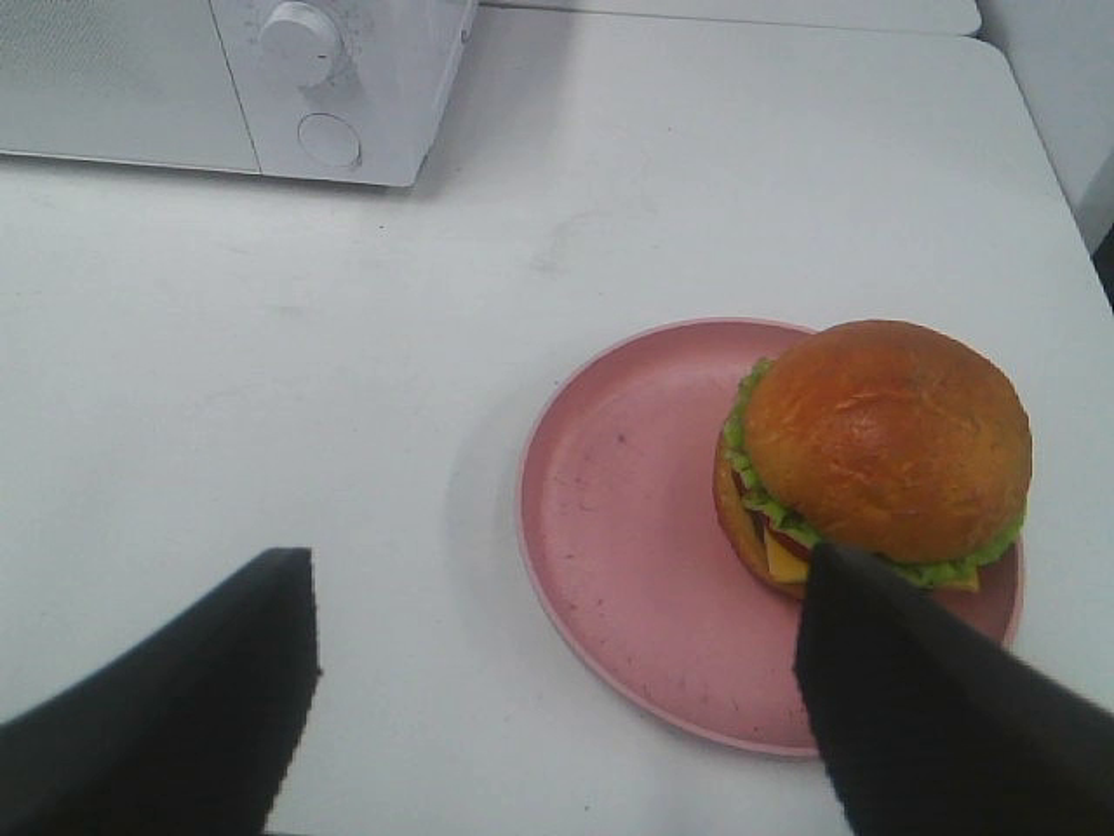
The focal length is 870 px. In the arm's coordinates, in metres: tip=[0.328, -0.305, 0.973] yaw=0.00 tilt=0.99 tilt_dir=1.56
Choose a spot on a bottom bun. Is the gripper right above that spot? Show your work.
Bottom bun: at (737, 523)
Going straight down, the gripper lands: below the image
Error right in the image ≈ 0.082 m
Error up in the image ≈ 0.117 m
Image right, in the arm's axes = (cos(yaw), sin(yaw)) = (cos(0.00), sin(0.00)) = (1.000, 0.000)
Image up, in the arm's axes = (-sin(yaw), cos(yaw)) = (0.000, 1.000)
Move = error right · image right + error up · image up = 0.082 · (1.000, 0.000) + 0.117 · (0.000, 1.000) = (0.082, 0.117) m
New position = tip + move = (0.328, -0.305) + (0.082, 0.117) = (0.410, -0.188) m
Length of the move = √(0.082² + 0.117²) = 0.143 m
Lined up (within 0.02 m)? 0.143 ≥ 0.02, so no
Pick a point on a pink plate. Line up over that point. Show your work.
Pink plate: at (644, 587)
Going straight down, the gripper lands: below the image
Error right in the image ≈ 0.047 m
Error up in the image ≈ 0.101 m
Image right, in the arm's axes = (cos(yaw), sin(yaw)) = (cos(0.00), sin(0.00)) = (1.000, 0.000)
Image up, in the arm's axes = (-sin(yaw), cos(yaw)) = (0.000, 1.000)
Move = error right · image right + error up · image up = 0.047 · (1.000, 0.000) + 0.101 · (0.000, 1.000) = (0.047, 0.101) m
New position = tip + move = (0.328, -0.305) + (0.047, 0.101) = (0.375, -0.204) m
Length of the move = √(0.047² + 0.101²) = 0.111 m
Already lined up (within 0.02 m)? 0.111 ≥ 0.02, so no
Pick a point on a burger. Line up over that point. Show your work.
Burger: at (879, 439)
Going straight down, the gripper lands: below the image
Error right in the image ≈ 0.114 m
Error up in the image ≈ 0.111 m
Image right, in the arm's axes = (cos(yaw), sin(yaw)) = (cos(0.00), sin(0.00)) = (1.000, 0.000)
Image up, in the arm's axes = (-sin(yaw), cos(yaw)) = (0.000, 1.000)
Move = error right · image right + error up · image up = 0.114 · (1.000, 0.000) + 0.111 · (0.000, 1.000) = (0.114, 0.111) m
New position = tip + move = (0.328, -0.305) + (0.114, 0.111) = (0.442, -0.194) m
Length of the move = √(0.114² + 0.111²) = 0.159 m
Already lined up (within 0.02 m)? 0.159 ≥ 0.02, so no
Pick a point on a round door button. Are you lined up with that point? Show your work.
Round door button: at (303, 47)
Going straight down, the gripper lands: below the image
Error right in the image ≈ -0.119 m
Error up in the image ≈ 0.346 m
Image right, in the arm's axes = (cos(yaw), sin(yaw)) = (cos(0.00), sin(0.00)) = (1.000, 0.000)
Image up, in the arm's axes = (-sin(yaw), cos(yaw)) = (0.000, 1.000)
Move = error right · image right + error up · image up = -0.119 · (1.000, 0.000) + 0.346 · (0.000, 1.000) = (-0.119, 0.346) m
New position = tip + move = (0.328, -0.305) + (-0.119, 0.346) = (0.209, 0.041) m
Length of the move = √((-0.119)² + 0.346²) = 0.366 m
Lined up (within 0.02 m)? 0.366 ≥ 0.02, so no
